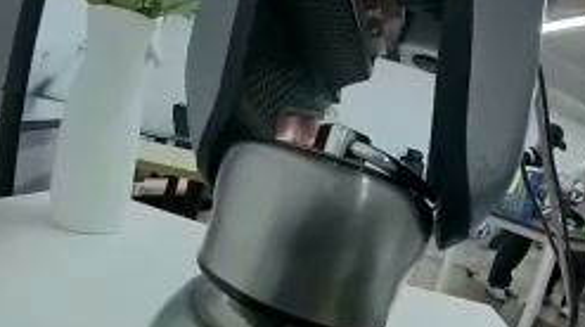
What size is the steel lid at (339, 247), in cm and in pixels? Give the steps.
Actual size ~ 5.0 cm
Edges: (211, 213), (410, 267)
Apparent size = sqrt((410 - 211)**2 + (267 - 213)**2) = 206 px
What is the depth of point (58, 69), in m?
0.643
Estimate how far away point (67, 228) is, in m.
0.358
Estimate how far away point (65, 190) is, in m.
0.358
